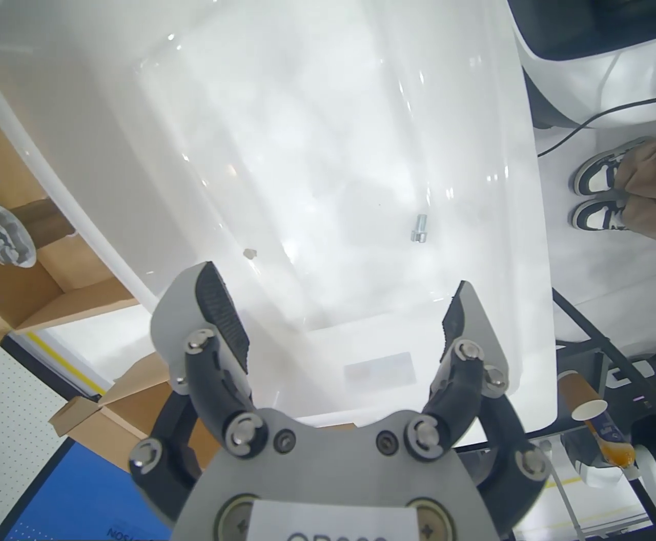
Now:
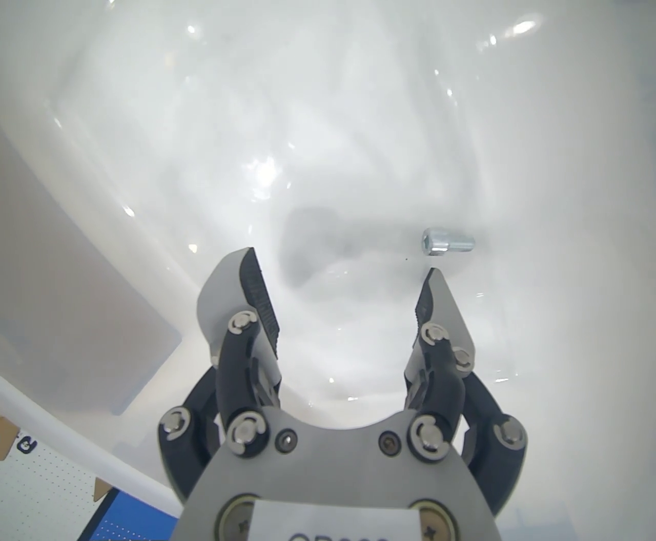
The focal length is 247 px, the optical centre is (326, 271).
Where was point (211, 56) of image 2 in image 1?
[289, 44]
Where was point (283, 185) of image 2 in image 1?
[315, 137]
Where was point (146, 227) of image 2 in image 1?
[197, 154]
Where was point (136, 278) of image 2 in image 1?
[180, 193]
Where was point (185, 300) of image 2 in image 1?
[213, 221]
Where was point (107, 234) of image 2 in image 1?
[165, 153]
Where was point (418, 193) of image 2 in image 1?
[399, 155]
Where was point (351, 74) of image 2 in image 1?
[371, 75]
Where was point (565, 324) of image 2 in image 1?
[480, 258]
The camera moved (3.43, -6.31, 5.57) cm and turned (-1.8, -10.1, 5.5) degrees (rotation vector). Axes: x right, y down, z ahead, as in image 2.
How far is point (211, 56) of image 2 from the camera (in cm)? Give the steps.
Same point in image 1: (289, 44)
Lens distortion: too large to triangulate
Depth ≈ 9.3 cm
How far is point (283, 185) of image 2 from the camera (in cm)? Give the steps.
Same point in image 1: (315, 137)
Lens distortion: small
Without the rotation = (315, 137) rotated by (1.8, 10.1, -5.5) degrees = (345, 126)
Shift in x = 345 − 283 = 62 px
Pixels from centre = 345 − 326 = 19 px
Depth = (focal length × move right − pixels from centre × move ahead) / shift = (247 × 3.43 − 19 × 5.57) / 62 = (847.21 − 105.83) / 62 = 741.38 / 62 = 12.0 cm
